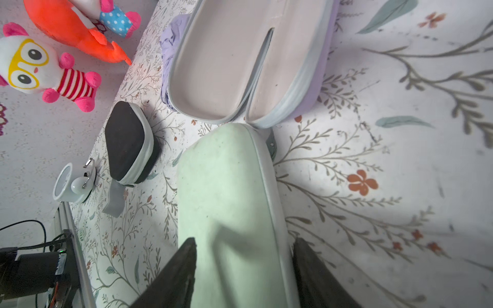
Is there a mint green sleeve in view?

Yes

